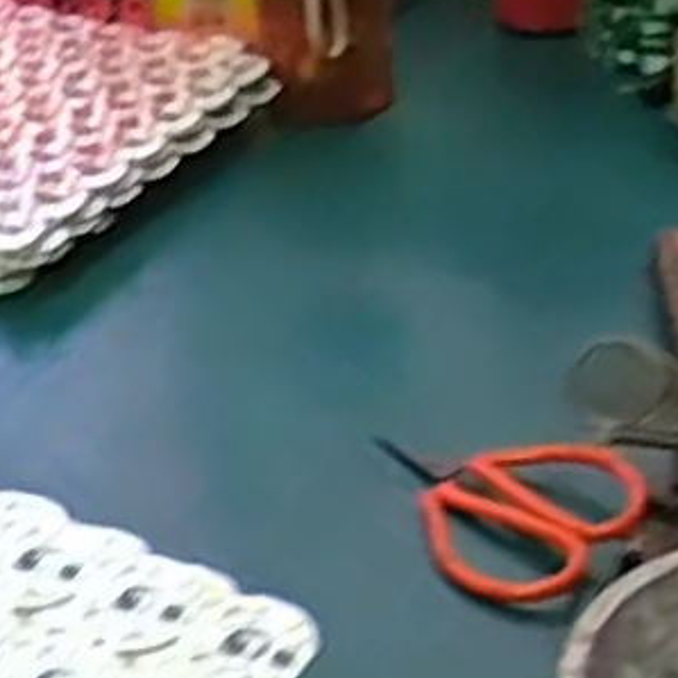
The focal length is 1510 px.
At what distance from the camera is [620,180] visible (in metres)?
0.768

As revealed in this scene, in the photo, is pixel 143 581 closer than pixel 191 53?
Yes

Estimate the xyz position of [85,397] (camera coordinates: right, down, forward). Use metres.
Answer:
(-0.127, 0.030, 0.757)

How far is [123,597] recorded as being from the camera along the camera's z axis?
35.6cm

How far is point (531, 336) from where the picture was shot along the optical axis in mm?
769

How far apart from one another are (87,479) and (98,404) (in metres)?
0.038

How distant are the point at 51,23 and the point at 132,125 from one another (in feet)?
0.482

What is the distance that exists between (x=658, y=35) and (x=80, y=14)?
33.2 centimetres

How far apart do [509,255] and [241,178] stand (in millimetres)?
148

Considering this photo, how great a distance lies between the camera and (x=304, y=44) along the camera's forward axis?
81.3 centimetres

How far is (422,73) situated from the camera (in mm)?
846

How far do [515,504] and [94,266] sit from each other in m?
0.299

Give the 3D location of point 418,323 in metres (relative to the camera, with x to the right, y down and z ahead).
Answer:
(0.041, -0.008, 0.789)

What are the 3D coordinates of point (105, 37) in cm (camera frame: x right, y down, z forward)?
(-13.3, -17.1, 87.2)

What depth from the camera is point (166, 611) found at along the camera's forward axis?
352mm

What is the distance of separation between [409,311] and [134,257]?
144mm

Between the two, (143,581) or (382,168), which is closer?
(143,581)

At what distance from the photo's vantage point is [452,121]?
82.0cm

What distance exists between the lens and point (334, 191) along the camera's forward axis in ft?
2.656

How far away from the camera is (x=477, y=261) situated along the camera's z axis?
78.1 cm
